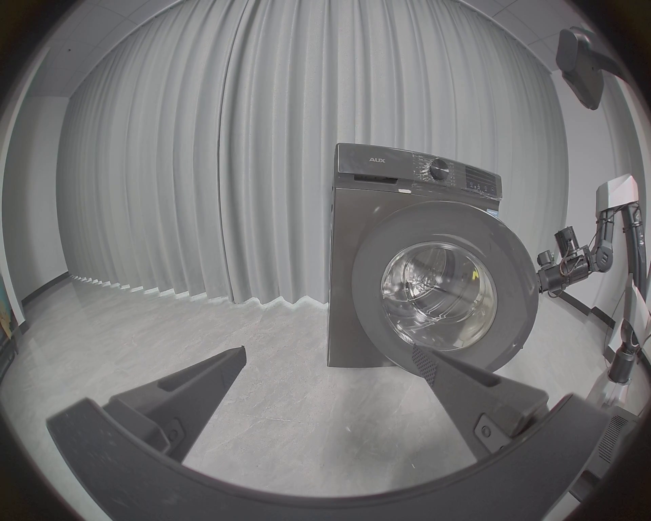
Operator: What depth would a depth sensor at the camera report for the spot at pixel <442, 219>, in mm? Number only.
Robot: 391
Operator: From the camera's point of view, which is nearer: the spot at pixel <315, 169> or the spot at pixel <437, 166>?
Robot: spot at pixel <437, 166>
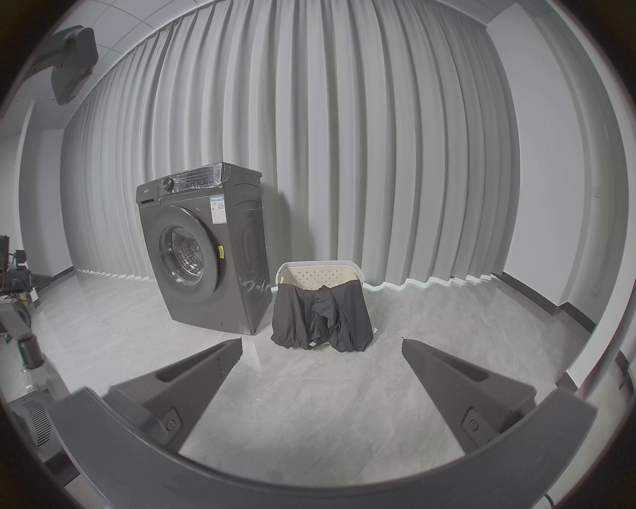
Operator: What depth would a depth sensor at the camera report for the spot at pixel <374, 131>, in mm? Number only.
Robot: 964
Operator: From the camera's point of view, which is nearer: the spot at pixel <192, 217> or the spot at pixel <407, 211>?
Robot: spot at pixel <192, 217>
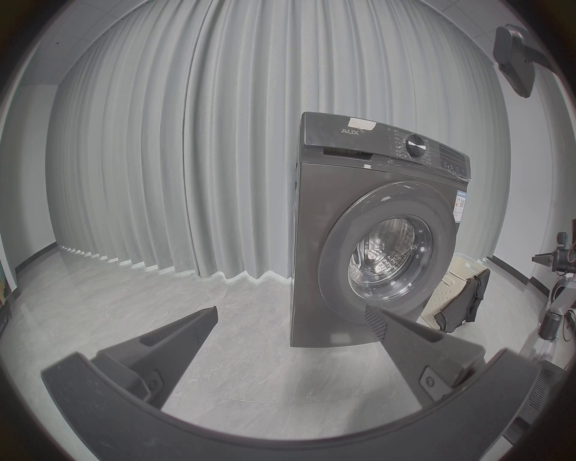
Operator: What depth would a depth sensor at the camera report for the spot at pixel <236, 167>, in mm? Number only.
Robot: 844
Operator: From the camera's point of view, which is nearer: the spot at pixel <186, 166> or the spot at pixel <268, 256>?
Robot: spot at pixel <186, 166>
